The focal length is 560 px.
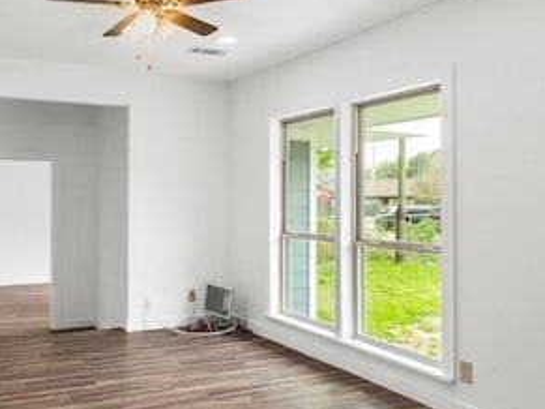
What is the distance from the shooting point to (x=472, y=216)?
3770 mm

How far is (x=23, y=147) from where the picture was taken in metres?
5.86

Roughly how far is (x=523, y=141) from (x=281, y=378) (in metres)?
2.40

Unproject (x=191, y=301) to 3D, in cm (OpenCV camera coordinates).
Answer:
(-91, 106, 613)

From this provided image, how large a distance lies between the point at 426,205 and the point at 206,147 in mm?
2712

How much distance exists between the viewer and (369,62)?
451 cm

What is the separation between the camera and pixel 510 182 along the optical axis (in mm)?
3551

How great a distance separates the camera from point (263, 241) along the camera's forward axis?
5.76 metres

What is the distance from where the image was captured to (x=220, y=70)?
18.7 feet

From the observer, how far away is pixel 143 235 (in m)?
5.75

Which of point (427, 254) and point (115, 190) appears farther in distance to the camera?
point (115, 190)

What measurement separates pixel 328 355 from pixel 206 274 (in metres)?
1.82

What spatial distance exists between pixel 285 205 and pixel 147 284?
5.44ft

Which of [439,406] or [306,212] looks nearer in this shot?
[439,406]

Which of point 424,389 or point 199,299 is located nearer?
point 424,389

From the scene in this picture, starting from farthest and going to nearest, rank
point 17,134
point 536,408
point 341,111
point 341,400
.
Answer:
point 17,134
point 341,111
point 341,400
point 536,408

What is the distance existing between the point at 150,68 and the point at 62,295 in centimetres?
276

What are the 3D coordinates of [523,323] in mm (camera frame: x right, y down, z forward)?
(1381, 669, 3491)

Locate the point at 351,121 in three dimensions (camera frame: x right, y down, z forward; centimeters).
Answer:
(61, -69, 480)

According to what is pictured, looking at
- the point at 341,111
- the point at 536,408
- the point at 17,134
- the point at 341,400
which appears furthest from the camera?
the point at 17,134

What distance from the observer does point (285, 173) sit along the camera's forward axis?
5792 millimetres

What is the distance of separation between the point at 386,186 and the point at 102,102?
287 cm

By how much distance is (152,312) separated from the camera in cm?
586
